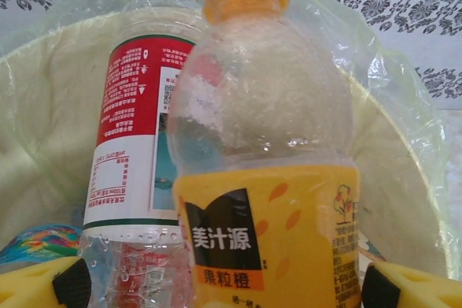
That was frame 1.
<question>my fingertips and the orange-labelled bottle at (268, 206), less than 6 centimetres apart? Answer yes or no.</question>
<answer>yes</answer>
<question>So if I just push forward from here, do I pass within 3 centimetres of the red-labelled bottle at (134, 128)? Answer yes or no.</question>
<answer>no</answer>
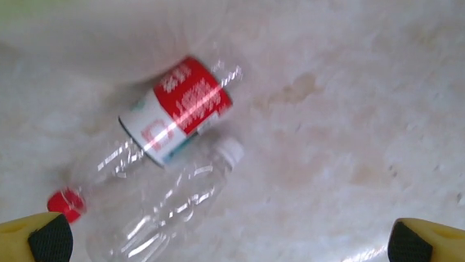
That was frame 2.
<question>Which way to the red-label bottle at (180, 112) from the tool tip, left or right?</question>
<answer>left</answer>
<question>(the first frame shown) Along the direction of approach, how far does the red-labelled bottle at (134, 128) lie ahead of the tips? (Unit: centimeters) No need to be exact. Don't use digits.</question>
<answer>six centimetres</answer>
